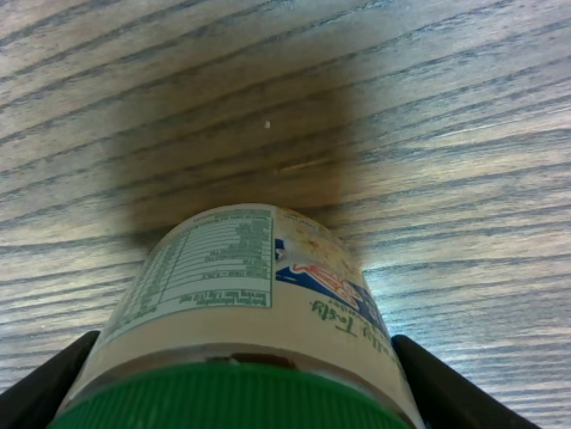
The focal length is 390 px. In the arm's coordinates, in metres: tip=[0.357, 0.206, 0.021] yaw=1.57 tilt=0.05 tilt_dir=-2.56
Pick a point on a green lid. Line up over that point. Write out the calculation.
Green lid: pixel (195, 394)
Where the gripper would land: (259, 289)
Error right in the image: about -0.008 m
Error up in the image: about 0.023 m (as if seen from straight overhead; perspective puts the point's pixel below the landing spot)
Image right, in the arm's axes = (cos(yaw), sin(yaw)) = (cos(1.57), sin(1.57)) = (0.001, 1.000)
Image up, in the arm's axes = (-sin(yaw), cos(yaw)) = (-1.000, 0.001)
Move = error right * image right + error up * image up = -0.008 * (0.001, 1.000) + 0.023 * (-1.000, 0.001) = (-0.023, -0.008) m
New position = tip + move = (0.357, 0.206) + (-0.023, -0.008) = (0.334, 0.198) m
Length of the move = sqrt((-0.023)^2 + (-0.008)^2) = 0.024 m
Lined up before moving (within 0.02 m)? 0.024 >= 0.02, so no
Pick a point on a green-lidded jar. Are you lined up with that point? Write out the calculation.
Green-lidded jar: pixel (243, 344)
Where the gripper would land: (259, 289)
Error right in the image: about -0.001 m
Error up in the image: about 0.025 m (as if seen from straight overhead; perspective puts the point's pixel below the landing spot)
Image right, in the arm's axes = (cos(yaw), sin(yaw)) = (cos(1.57), sin(1.57)) = (0.001, 1.000)
Image up, in the arm's axes = (-sin(yaw), cos(yaw)) = (-1.000, 0.001)
Move = error right * image right + error up * image up = -0.001 * (0.001, 1.000) + 0.025 * (-1.000, 0.001) = (-0.025, -0.001) m
New position = tip + move = (0.357, 0.206) + (-0.025, -0.001) = (0.332, 0.205) m
Length of the move = sqrt((-0.025)^2 + (-0.001)^2) = 0.025 m
Lined up (within 0.02 m)? 0.025 >= 0.02, so no
